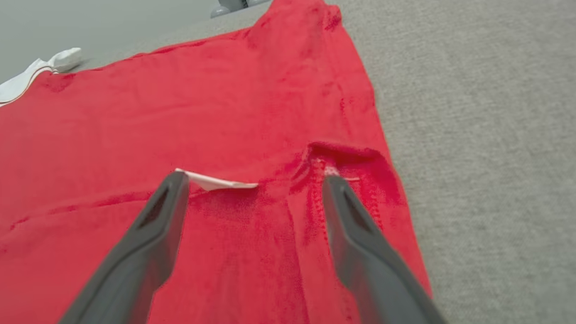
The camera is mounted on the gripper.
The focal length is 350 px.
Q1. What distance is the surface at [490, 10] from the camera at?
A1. 8.3 inches.

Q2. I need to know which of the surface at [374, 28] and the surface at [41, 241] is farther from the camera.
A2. The surface at [374, 28].

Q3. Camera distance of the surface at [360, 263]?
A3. 3.1 inches.

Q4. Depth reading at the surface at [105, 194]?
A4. 7.3 inches.

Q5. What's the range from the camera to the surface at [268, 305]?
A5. 5.1 inches.

